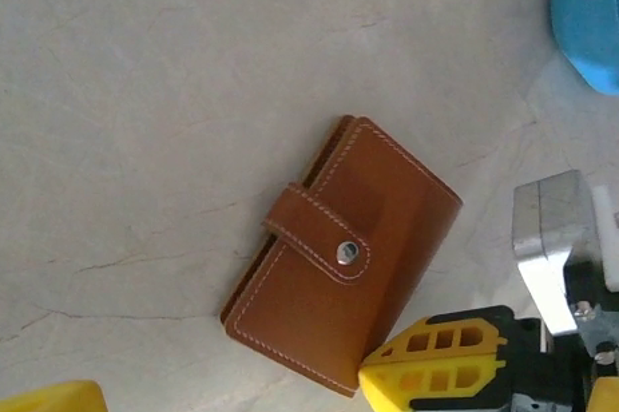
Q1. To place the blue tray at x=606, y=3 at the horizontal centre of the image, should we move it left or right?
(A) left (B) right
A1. A

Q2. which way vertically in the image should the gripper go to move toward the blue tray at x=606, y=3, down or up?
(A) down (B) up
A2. B

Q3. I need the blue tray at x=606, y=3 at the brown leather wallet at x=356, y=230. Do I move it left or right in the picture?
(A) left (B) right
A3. A

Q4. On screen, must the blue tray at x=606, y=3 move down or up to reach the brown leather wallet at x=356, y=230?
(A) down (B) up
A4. A

